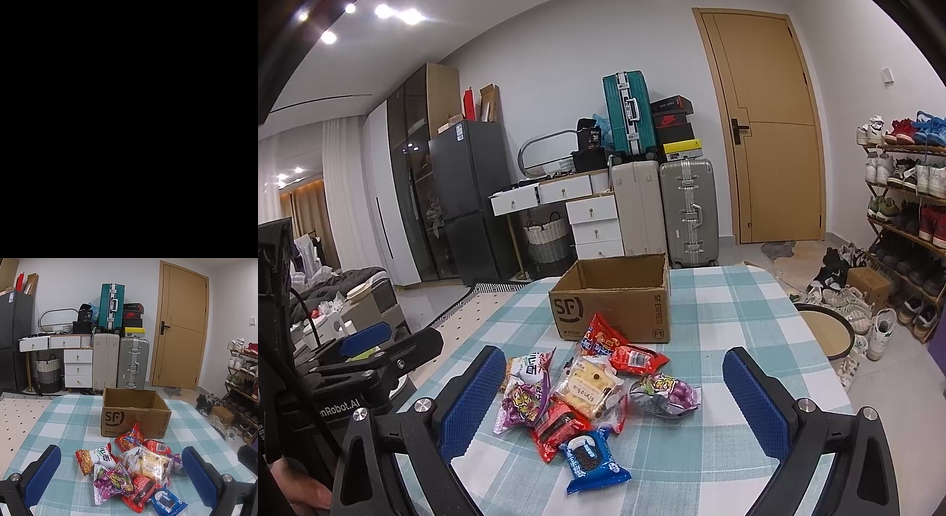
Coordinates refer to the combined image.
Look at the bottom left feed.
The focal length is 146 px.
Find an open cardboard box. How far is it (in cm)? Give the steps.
Position in the image: (135, 413)
Endpoints: (101, 412), (170, 416)
Size in pixels = √((170 − 101)² + (416 − 412)²) = 69 px
True size ≈ 24.3 cm
Distance = focal length × true size ÷ size in pixels = 146 × 24.3 ÷ 69 = 51.4 cm
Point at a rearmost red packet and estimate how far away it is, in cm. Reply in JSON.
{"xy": [129, 439], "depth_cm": 44.5}
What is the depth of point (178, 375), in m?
2.712
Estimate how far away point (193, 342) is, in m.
2.436
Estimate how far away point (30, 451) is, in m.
0.397
